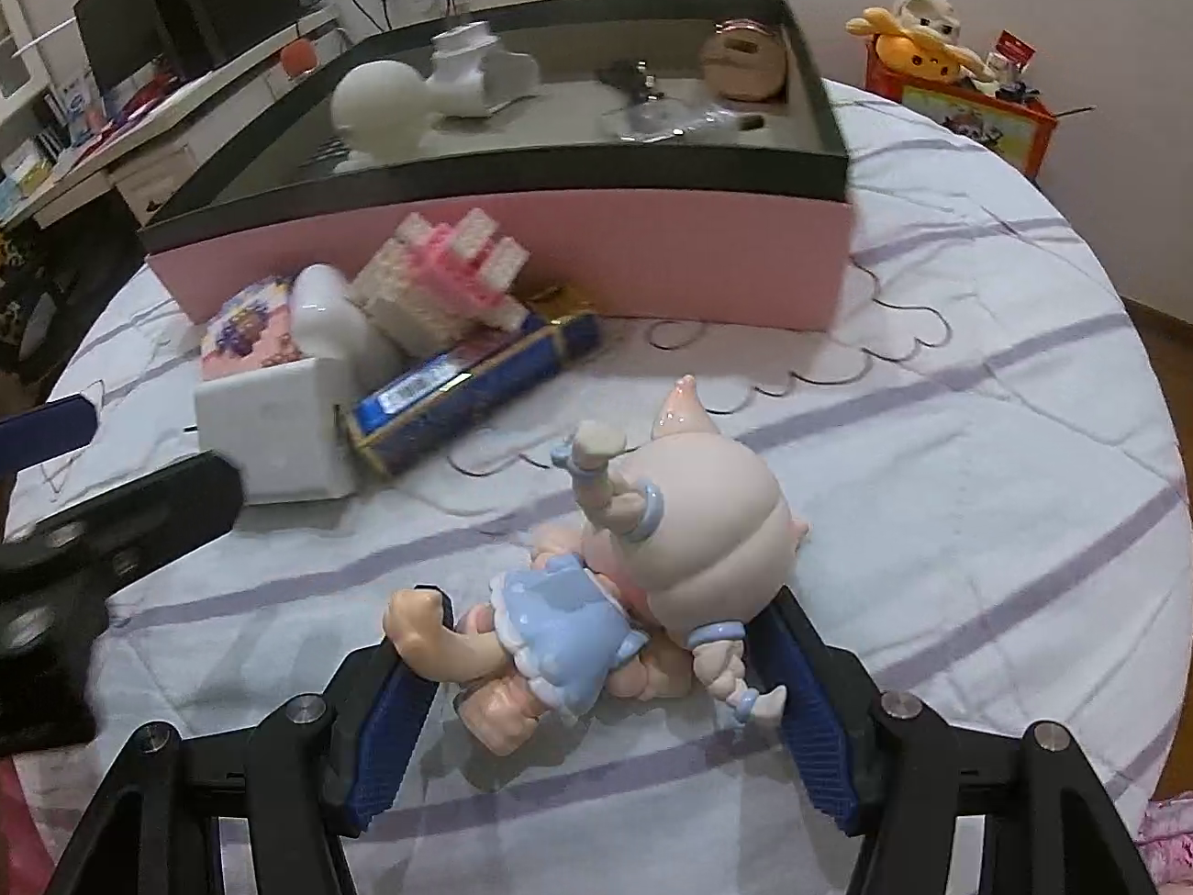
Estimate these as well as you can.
[request] Width of the blue dress please. Reply in plain English.
[reply] roughly 2.7 centimetres
[request] Need the closer of the blue dress and the white charger block near (274, 419) to the camera. Reply in plain English.
[reply] Closer: the blue dress
[request] how far between the blue dress near (560, 626) and the white charger block near (274, 419)
Reply in plain English.
[reply] Best guess: 10.2 centimetres.
